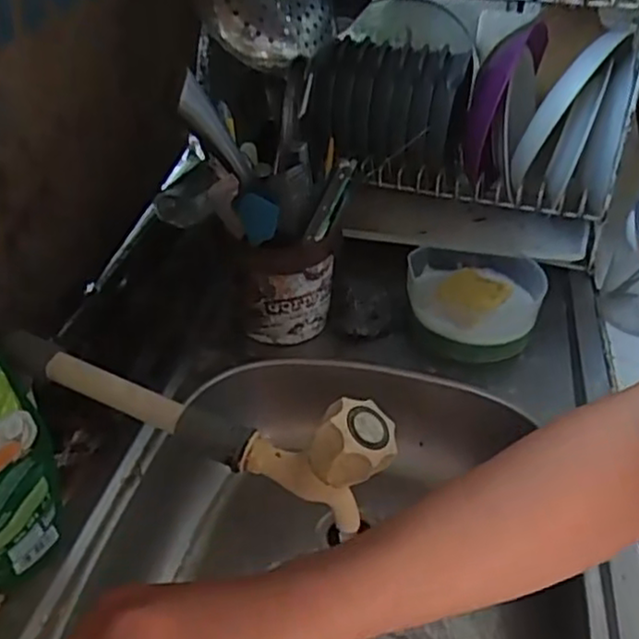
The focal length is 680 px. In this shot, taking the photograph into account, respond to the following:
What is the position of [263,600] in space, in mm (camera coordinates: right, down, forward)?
(-23, 116, 281)

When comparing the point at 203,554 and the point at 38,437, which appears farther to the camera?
the point at 203,554

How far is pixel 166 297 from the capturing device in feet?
2.482

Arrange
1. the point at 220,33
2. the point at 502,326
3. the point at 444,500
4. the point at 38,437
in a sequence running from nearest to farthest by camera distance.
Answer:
the point at 444,500, the point at 38,437, the point at 220,33, the point at 502,326

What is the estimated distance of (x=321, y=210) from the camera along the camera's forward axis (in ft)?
2.090

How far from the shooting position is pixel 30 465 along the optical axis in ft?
1.652

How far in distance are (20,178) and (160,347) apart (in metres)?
0.241

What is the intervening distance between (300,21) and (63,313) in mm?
398

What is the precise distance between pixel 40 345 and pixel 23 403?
0.050 m

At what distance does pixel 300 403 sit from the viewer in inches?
28.87

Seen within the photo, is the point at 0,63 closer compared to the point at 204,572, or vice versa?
the point at 0,63

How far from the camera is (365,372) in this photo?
2.394ft

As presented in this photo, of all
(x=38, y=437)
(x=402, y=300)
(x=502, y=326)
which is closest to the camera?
(x=38, y=437)

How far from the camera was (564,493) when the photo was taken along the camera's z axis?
1.100 feet

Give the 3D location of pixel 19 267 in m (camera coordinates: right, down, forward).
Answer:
(-0.266, -0.046, 0.603)

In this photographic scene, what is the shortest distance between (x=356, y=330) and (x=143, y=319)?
0.762ft

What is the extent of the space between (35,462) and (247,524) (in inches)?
9.80

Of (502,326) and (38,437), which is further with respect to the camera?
(502,326)

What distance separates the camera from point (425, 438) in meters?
0.751

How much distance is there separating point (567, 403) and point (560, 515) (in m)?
0.386

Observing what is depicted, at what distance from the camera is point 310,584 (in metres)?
0.294

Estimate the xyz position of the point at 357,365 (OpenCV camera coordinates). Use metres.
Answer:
(0.041, 0.049, 0.726)

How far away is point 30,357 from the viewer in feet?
1.664
